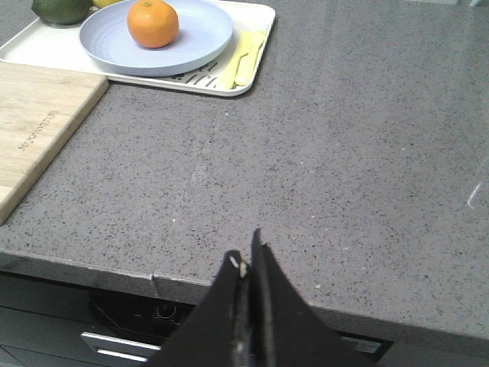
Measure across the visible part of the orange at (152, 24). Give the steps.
Actual size ≈ 7.1 cm
Endpoints: (127, 24), (178, 24)
Apparent size = 178 - 127 = 51 px
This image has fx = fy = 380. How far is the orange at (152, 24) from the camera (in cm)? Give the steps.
Distance = focal length · actual size / apparent size = 380 · 7.1 / 51 = 52.9 cm
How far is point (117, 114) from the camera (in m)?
0.472
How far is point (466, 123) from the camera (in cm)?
46.2
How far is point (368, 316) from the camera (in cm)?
29.9
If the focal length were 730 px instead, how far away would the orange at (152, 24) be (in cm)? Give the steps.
Distance = focal length · actual size / apparent size = 730 · 7.1 / 51 = 101.6 cm
